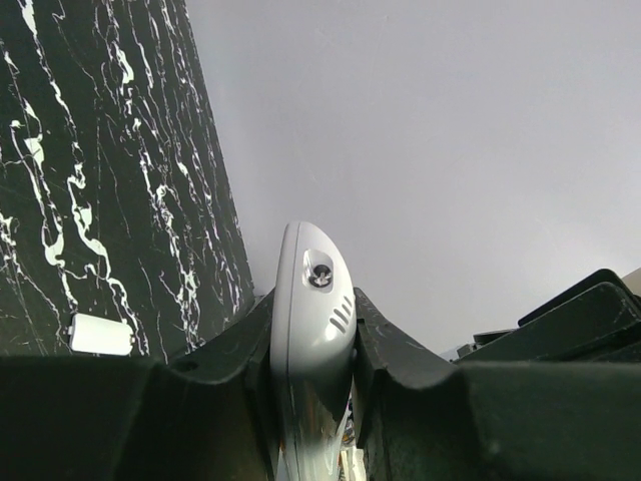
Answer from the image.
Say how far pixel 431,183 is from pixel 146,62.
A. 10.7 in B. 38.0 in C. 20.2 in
C. 20.2 in
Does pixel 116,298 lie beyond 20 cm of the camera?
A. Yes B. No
A. Yes
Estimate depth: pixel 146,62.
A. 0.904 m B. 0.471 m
B. 0.471 m
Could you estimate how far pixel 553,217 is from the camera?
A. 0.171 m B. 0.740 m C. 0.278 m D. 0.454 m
B. 0.740 m
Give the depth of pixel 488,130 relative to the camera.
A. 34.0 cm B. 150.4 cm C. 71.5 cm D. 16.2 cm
C. 71.5 cm
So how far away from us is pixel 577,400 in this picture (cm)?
3.2 cm.
